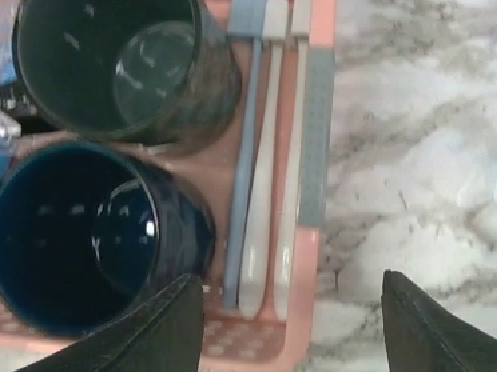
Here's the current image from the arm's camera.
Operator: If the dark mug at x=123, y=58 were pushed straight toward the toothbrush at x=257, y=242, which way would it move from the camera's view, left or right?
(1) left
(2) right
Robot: (2) right
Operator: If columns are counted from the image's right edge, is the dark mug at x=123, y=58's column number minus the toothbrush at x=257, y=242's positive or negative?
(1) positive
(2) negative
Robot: (1) positive
